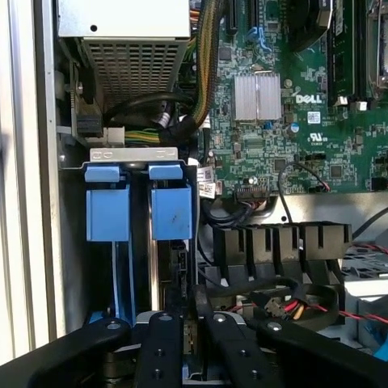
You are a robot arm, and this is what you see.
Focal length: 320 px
> Width of the heat sink at <257, 98> greater than 18 millimeters?
yes
> Hey, which is nearer the camera, the heat sink at <257, 98> or the disk at <171, 211>?
the disk
